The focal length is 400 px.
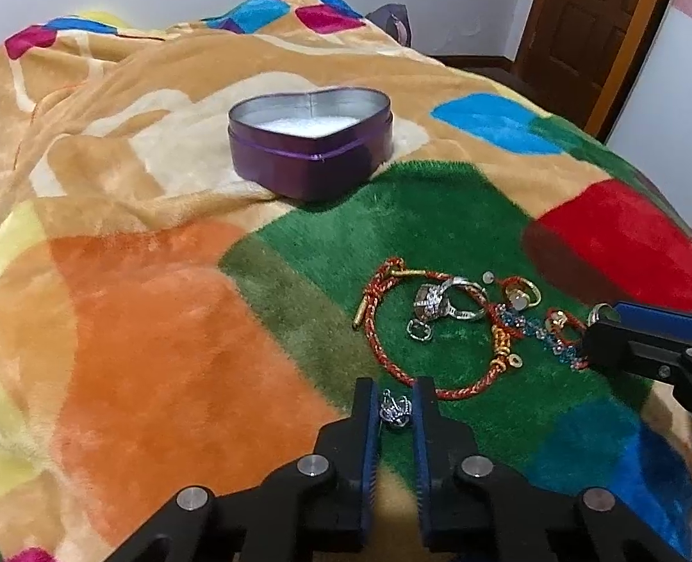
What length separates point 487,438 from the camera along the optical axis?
0.381ft

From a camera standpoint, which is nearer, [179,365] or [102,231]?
[179,365]

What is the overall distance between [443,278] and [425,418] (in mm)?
81

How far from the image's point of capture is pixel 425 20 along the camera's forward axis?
1.556m

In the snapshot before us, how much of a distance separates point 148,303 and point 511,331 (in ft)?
0.447

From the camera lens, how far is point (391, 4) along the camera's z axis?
125.3 cm

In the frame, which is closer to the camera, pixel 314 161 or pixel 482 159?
pixel 314 161

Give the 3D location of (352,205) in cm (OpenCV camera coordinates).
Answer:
(0.3, -3.9, 20.1)

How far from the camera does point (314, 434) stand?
0.370ft

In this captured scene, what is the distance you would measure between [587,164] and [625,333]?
0.171m

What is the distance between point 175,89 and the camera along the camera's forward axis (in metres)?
0.277

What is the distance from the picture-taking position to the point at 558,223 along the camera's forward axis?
191 millimetres

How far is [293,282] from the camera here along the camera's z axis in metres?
0.166

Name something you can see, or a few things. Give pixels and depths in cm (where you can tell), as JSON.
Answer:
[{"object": "open heart-shaped purple tin", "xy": [311, 151], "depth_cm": 18.1}, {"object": "small silver charm", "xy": [395, 411], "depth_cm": 12.3}, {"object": "red braided bracelet", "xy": [396, 340]}, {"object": "patchwork blanket", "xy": [140, 327], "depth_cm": 11.8}]

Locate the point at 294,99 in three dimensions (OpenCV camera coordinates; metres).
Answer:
(-0.037, -0.120, 0.242)

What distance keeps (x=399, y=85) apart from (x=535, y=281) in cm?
22.0

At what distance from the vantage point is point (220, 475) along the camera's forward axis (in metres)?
0.096

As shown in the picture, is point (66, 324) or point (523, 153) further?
point (523, 153)
